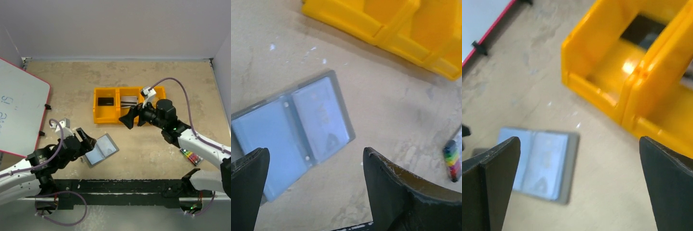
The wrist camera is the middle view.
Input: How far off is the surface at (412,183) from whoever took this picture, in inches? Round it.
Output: It's 3in away.
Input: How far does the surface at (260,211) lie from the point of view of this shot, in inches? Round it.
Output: It's 9in away.
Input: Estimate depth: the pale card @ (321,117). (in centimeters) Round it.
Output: 26cm, roughly.
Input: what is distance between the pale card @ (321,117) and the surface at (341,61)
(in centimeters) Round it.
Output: Somewhere around 9cm.
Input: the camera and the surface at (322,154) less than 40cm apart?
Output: Yes
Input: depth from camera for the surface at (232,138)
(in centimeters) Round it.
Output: 20cm or so.
